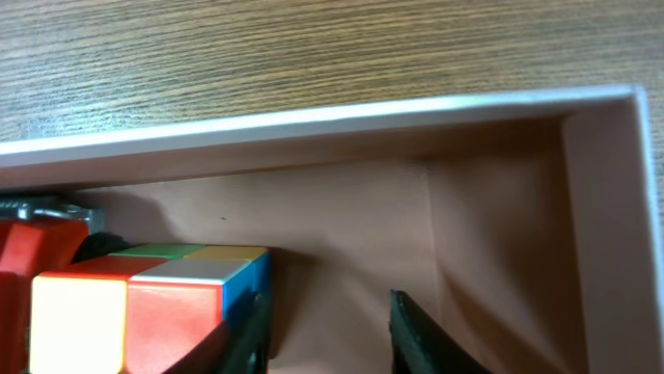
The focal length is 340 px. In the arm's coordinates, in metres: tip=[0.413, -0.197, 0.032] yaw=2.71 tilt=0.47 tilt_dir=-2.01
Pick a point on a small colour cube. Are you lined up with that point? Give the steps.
Small colour cube: at (79, 292)
Going straight down, the gripper lands at: (329, 274)
Error right in the picture ≈ -0.063 m
Error up in the picture ≈ 0.006 m (measured in the arm's xy plane; from this camera angle, the point appears below the landing spot)
Picture right, in the arm's axes = (cos(yaw), sin(yaw)) = (cos(2.71), sin(2.71)) = (-0.908, 0.418)
Picture up, in the arm's axes = (-sin(yaw), cos(yaw)) = (-0.418, -0.908)
Move = error right · picture right + error up · picture up = -0.063 · (-0.908, 0.418) + 0.006 · (-0.418, -0.908) = (0.055, -0.032) m
Goal = tip + move = (0.413, -0.197) + (0.055, -0.032) = (0.468, -0.229) m
Length of the move = √(0.055² + (-0.032)²) = 0.064 m
Lined up (within 0.02 m)? 0.064 ≥ 0.02, so no
